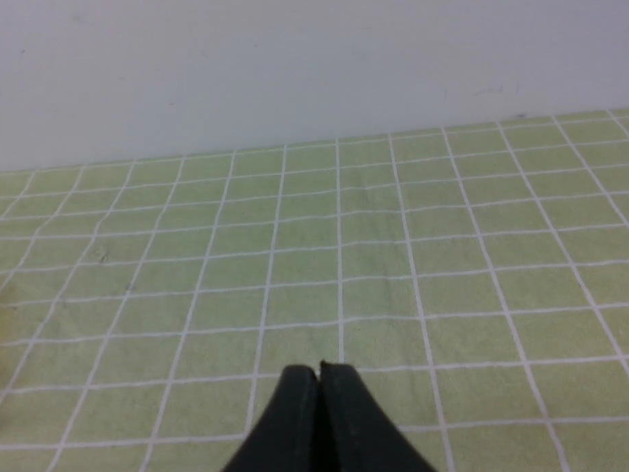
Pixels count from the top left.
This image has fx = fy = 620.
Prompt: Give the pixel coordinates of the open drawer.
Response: I can't tell, because I don't see any open drawer.

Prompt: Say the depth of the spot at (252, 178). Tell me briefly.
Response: The depth is 57.2 centimetres.

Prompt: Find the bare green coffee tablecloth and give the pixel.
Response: (394, 265)

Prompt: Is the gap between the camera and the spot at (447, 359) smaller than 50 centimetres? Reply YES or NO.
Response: YES

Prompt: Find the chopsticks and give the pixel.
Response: I can't see the chopsticks here.

